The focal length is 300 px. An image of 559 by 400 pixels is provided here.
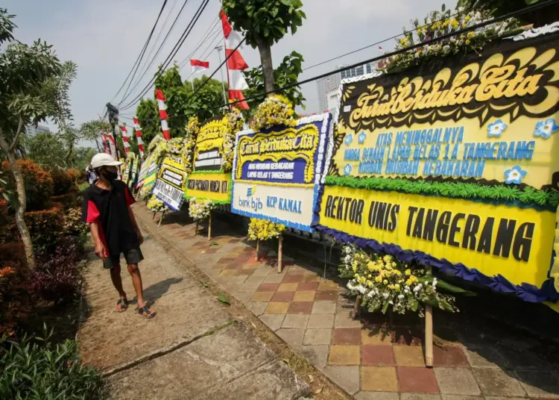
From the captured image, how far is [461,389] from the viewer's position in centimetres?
218

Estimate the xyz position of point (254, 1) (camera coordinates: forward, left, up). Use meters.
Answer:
(5.44, 0.45, 3.59)

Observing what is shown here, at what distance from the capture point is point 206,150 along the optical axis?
24.0 ft

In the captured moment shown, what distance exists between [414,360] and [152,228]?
7.91 m

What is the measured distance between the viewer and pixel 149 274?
17.3 ft

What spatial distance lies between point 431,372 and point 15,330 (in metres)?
3.53

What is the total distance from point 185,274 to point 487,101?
4.67 metres

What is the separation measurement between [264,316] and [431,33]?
329cm

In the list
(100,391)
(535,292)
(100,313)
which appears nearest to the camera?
(535,292)

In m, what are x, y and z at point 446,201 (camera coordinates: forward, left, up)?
(2.49, -1.38, -0.01)

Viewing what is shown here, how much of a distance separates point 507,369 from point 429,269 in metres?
0.87

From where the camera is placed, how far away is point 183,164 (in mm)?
8188

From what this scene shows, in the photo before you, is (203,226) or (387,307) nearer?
(387,307)

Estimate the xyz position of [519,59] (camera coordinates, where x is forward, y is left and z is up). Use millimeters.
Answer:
(2211, -1759, 1031)

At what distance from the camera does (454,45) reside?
2.54 m

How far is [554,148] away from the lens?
1991 millimetres

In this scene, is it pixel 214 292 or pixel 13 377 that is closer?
pixel 13 377

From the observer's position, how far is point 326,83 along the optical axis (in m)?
7.06

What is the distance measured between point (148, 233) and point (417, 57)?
25.2ft

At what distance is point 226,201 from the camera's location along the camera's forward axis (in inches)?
247

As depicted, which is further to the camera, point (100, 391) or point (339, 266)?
point (339, 266)

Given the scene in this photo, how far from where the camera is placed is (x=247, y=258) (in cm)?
546

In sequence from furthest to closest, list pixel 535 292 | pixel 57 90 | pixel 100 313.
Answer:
1. pixel 57 90
2. pixel 100 313
3. pixel 535 292
